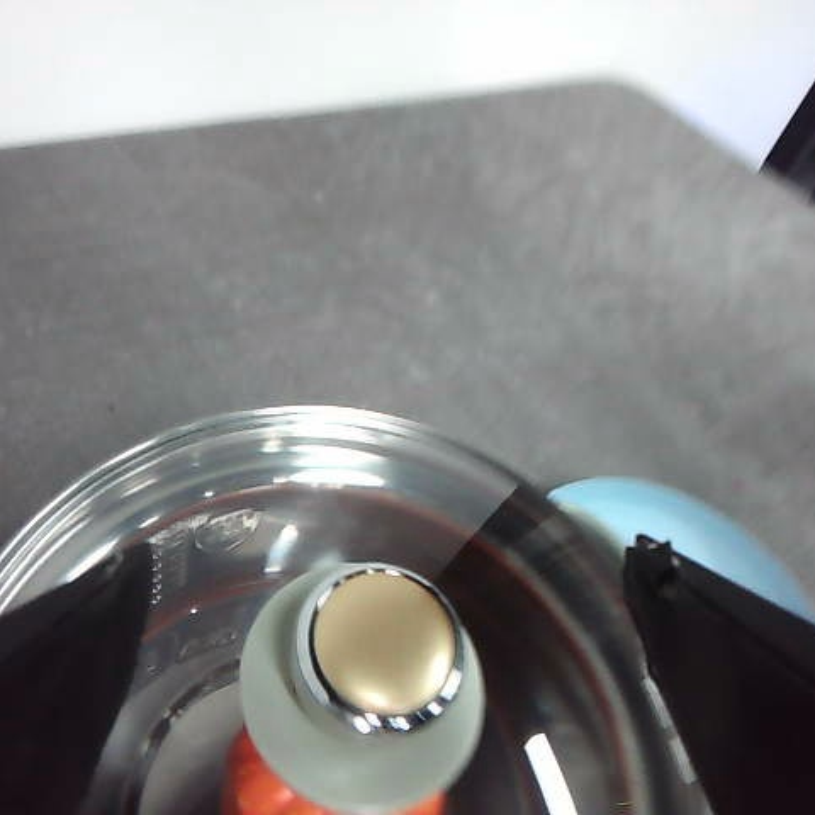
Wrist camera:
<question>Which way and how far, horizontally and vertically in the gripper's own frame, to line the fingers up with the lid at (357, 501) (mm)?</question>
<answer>14 mm left, 80 mm down</answer>
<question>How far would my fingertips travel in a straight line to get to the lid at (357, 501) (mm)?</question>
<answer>roughly 195 mm</answer>
